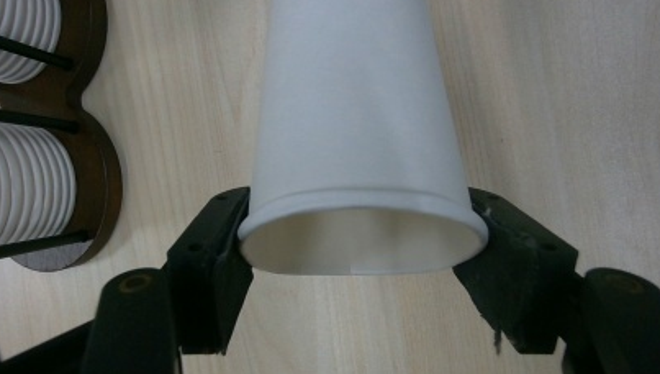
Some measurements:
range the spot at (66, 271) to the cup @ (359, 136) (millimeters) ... 249
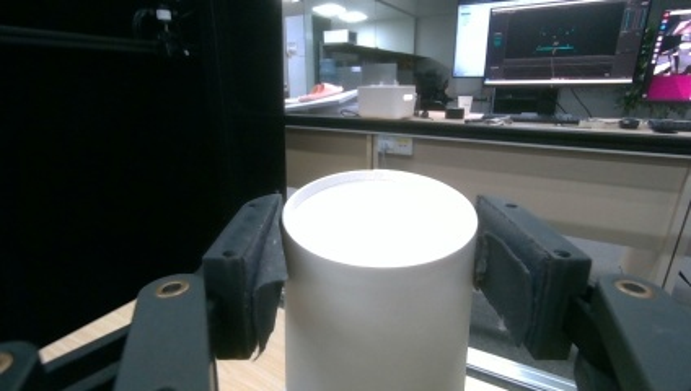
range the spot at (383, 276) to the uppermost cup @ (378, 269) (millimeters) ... 2
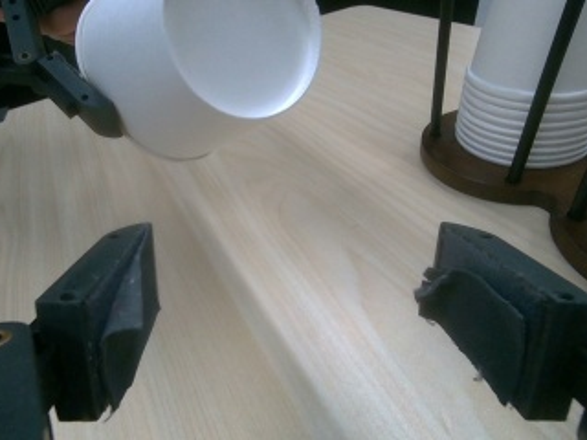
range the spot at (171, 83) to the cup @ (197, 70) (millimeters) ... 11
